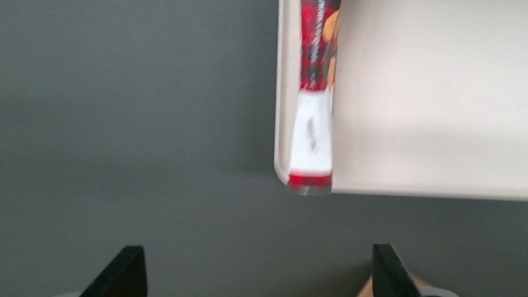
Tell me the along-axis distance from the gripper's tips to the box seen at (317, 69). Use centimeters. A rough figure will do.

approximately 18 cm

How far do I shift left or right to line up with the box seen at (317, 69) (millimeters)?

right 41 mm

